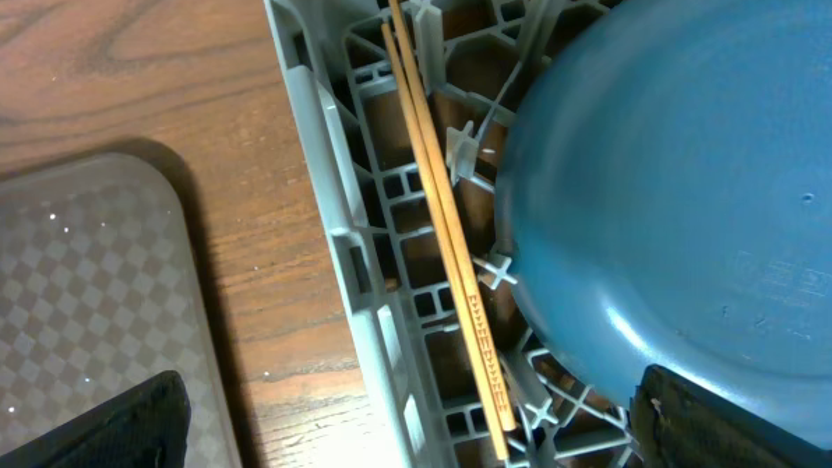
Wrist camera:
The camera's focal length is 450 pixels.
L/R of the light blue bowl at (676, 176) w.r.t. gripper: right
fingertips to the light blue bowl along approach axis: 3.2 in
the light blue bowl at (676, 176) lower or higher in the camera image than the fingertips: higher
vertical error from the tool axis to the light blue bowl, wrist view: 1.1 in up
